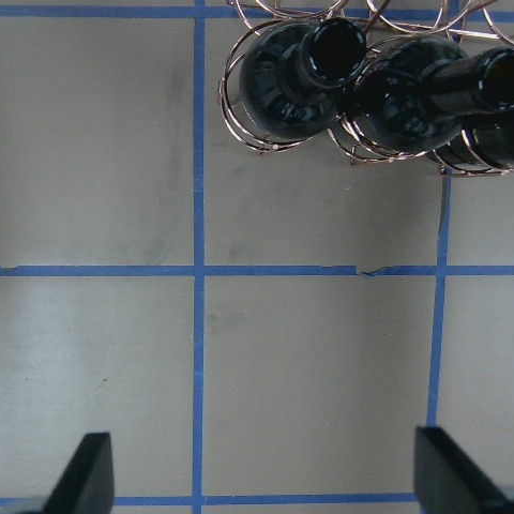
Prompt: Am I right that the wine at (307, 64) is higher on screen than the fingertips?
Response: yes

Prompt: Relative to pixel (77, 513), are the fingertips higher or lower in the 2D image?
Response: higher

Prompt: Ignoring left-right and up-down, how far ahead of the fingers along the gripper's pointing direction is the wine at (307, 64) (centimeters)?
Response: 6.9

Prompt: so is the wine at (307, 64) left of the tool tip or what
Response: no

